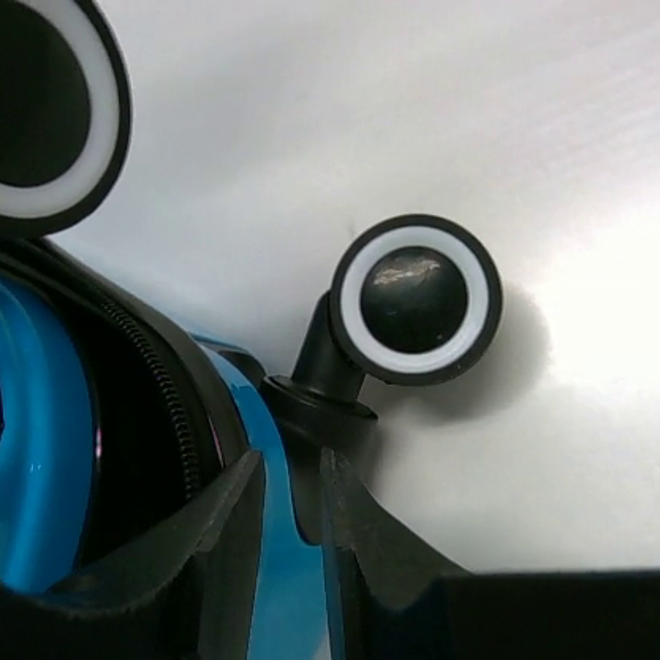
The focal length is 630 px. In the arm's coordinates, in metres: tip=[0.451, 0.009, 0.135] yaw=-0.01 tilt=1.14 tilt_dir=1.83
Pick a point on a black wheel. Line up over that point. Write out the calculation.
Black wheel: at (418, 299)
Where the gripper would land: (438, 479)
Offset right in the image ≈ 0.016 m (as if seen from straight overhead; perspective puts the point's pixel left of the landing spot)
Offset up in the image ≈ 0.051 m
Image right, in the arm's axes = (cos(yaw), sin(yaw)) = (cos(-0.01), sin(-0.01)) = (1.000, -0.010)
Image up, in the arm's axes = (-sin(yaw), cos(yaw)) = (0.010, 1.000)
Move = offset right * image right + offset up * image up = 0.016 * (1.000, -0.010) + 0.051 * (0.010, 1.000) = (0.017, 0.051) m
Goal = tip + move = (0.451, 0.009) + (0.017, 0.051) = (0.468, 0.060) m
Length of the move = sqrt(0.017^2 + 0.051^2) = 0.054 m
Already lined up (within 0.02 m)? 0.054 >= 0.02, so no
